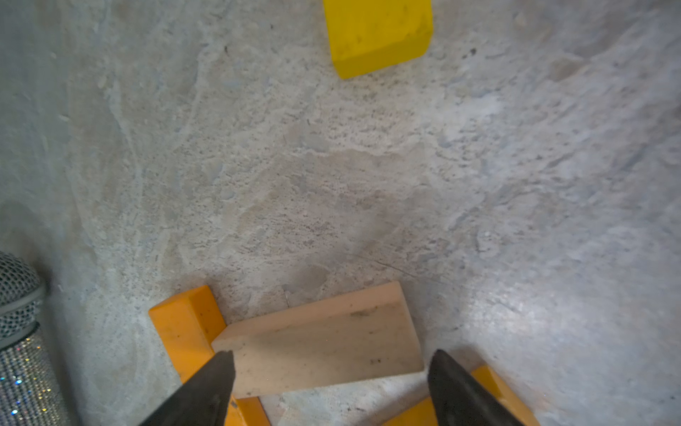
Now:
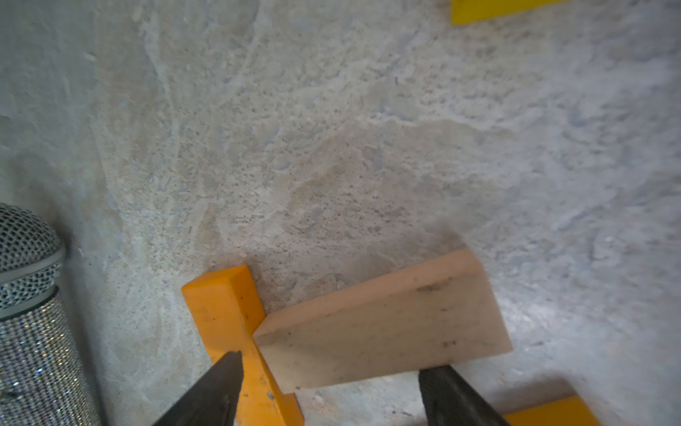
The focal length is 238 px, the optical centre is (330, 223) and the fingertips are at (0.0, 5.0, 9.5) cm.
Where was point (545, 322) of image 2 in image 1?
[455, 309]
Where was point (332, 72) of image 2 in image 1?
[259, 118]
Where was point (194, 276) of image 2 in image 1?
[162, 300]
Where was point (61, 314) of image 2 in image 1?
[41, 349]
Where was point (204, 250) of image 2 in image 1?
[170, 275]
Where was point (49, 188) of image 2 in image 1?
[30, 232]
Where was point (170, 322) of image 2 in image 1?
[145, 346]
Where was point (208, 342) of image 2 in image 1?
[174, 359]
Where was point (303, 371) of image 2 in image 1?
[254, 379]
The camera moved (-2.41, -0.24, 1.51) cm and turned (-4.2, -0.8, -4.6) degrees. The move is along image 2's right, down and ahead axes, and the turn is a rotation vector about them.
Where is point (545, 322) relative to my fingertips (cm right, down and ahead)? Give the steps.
In image 1: (455, 309)
Lens distortion: small
Corrected for the turn = (455, 309) rotated by (4.2, 0.8, 4.6) degrees = (450, 300)
Disparity in x = 450 - 545 = -95 px
Pixels from centre = 450 - 330 = 120 px
Depth = (focal length · move right - pixels from centre · move ahead) / disparity = (238 · (-2.41) - 120 · 1.51) / (-95) = (-573.58 - 181.2) / (-95) = -754.78 / (-95) = 7.9 cm
Right of the camera ≈ 7.2 cm
Down from the camera ≈ 3.1 cm
Offset = (right, down, depth) - fingertips = (7.2, 3.1, 7.9) - (0.0, 5.0, 9.5) = (7.2, -1.9, -1.6) cm
Would the fingertips close on that exact spot? no
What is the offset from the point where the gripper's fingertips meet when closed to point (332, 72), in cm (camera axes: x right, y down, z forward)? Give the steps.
In image 1: (259, 118)
Lens distortion: small
Corrected for the turn = (259, 118) rotated by (4.2, 0.8, 4.6) degrees = (270, 91)
Disparity in x = 270 - 332 = -62 px
Pixels from centre = 270 - 330 = -60 px
Depth = (focal length · move right - pixels from centre · move ahead) / disparity = (238 · (-2.41) - (-60) · 1.51) / (-62) = (-573.58 - (-90.6)) / (-62) = -482.98 / (-62) = 7.8 cm
Right of the camera ≈ 0.1 cm
Down from the camera ≈ -4.6 cm
Offset = (right, down, depth) - fingertips = (0.1, -4.6, 7.8) - (0.0, 5.0, 9.5) = (0.1, -9.6, -1.7) cm
Would the fingertips close on that exact spot? no
